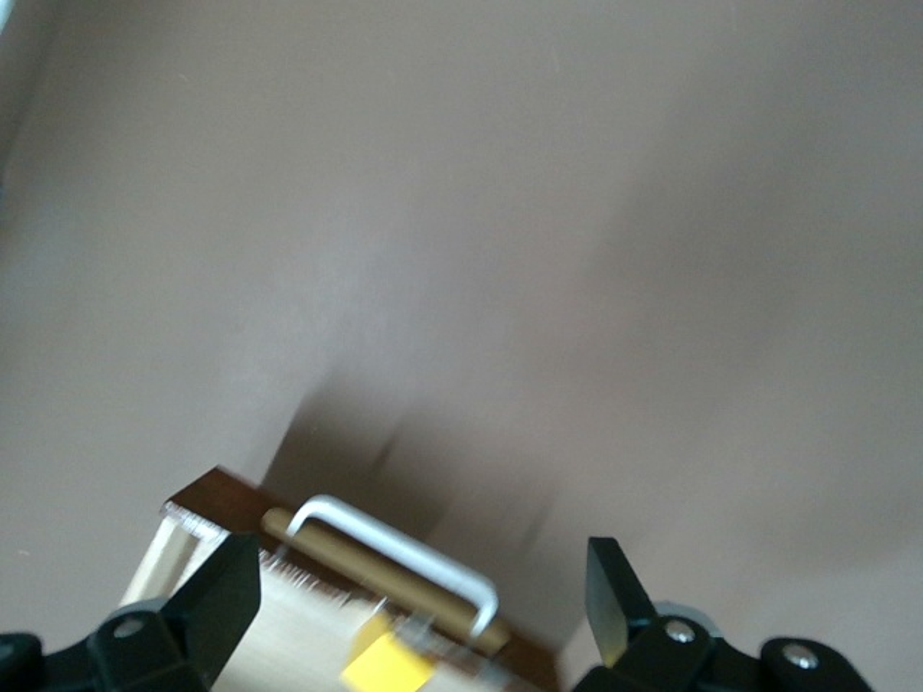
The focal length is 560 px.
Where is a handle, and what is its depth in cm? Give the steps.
Location: (397, 545)
Edges: (300, 508), (493, 615)
Span in pixels = sqrt((493 - 300)^2 + (615 - 508)^2) = 221 px
Real span: about 16.2 cm
Depth = focal length * real span / span in pixels = 560 * 16.2 / 221 = 41.0 cm
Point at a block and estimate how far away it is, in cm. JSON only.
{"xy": [385, 666], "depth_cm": 41.9}
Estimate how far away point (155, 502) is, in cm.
57.8
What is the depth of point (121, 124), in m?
0.511
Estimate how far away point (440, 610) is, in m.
0.407
